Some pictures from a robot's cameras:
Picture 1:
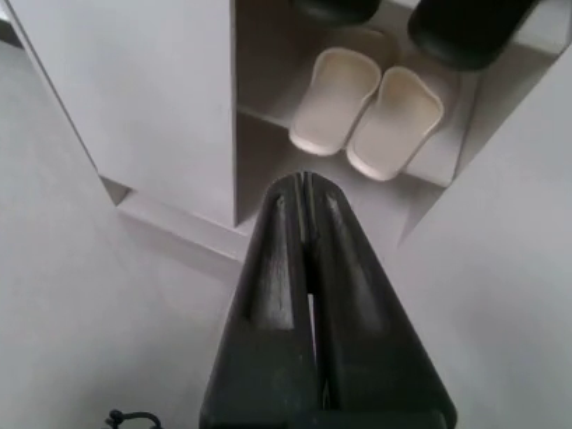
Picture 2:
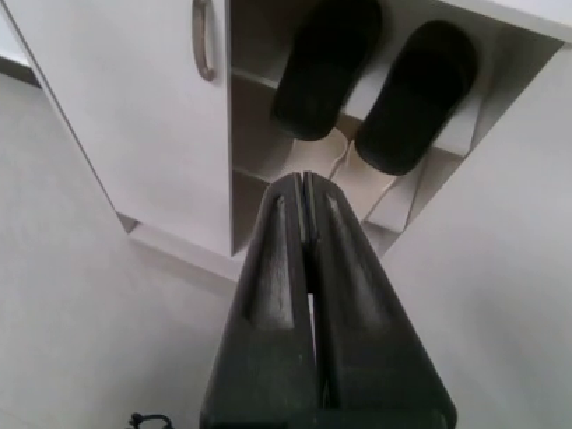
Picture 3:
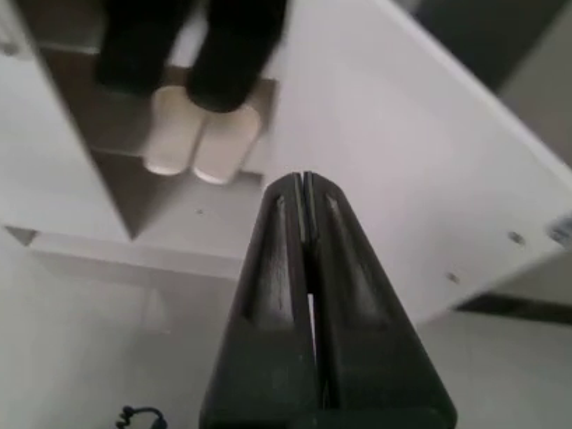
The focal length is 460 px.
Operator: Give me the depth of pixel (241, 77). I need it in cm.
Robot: 53.1 cm
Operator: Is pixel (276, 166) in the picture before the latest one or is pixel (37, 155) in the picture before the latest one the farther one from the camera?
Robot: pixel (37, 155) in the picture before the latest one
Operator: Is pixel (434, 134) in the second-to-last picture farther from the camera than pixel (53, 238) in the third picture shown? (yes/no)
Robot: no
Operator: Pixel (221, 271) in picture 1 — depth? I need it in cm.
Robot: 90.8 cm
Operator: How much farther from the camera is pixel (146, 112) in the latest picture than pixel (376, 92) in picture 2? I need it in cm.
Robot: 18.8 cm
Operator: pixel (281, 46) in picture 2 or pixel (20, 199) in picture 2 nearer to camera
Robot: pixel (281, 46) in picture 2
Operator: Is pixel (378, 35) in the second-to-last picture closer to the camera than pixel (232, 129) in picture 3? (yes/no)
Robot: yes
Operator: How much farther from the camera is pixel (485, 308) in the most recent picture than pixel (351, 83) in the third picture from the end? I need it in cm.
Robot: 53.1 cm
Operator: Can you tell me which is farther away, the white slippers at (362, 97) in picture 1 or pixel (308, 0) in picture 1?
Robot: the white slippers at (362, 97) in picture 1
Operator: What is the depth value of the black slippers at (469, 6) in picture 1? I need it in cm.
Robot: 37.9 cm
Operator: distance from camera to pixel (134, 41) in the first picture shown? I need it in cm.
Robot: 50.7 cm
